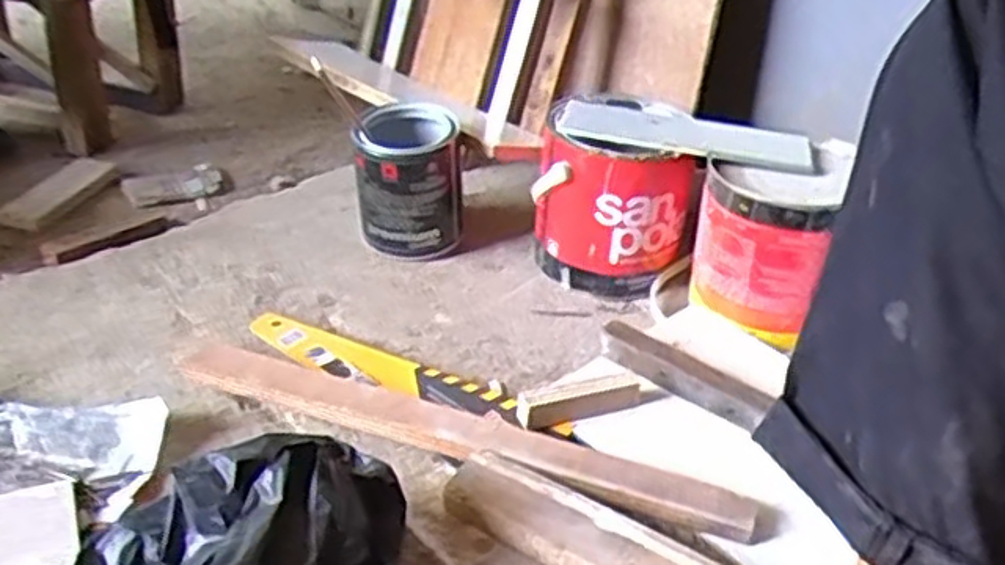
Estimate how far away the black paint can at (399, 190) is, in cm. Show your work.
Endpoints: (406, 102), (406, 259)
True size ≈ 16.5 cm
Size in the image = 259 − 102 = 157 px
Focal length ≈ 970 px
Depth = focal length × true size / size in the image = 970 × 16.5 / 157 = 101.9 cm
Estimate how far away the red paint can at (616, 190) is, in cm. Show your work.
Endpoints: (618, 96), (618, 299)
True size ≈ 21.2 cm
Size in the image = 299 − 96 = 203 px
Depth = focal length × true size / size in the image = 970 × 21.2 / 203 = 101.3 cm
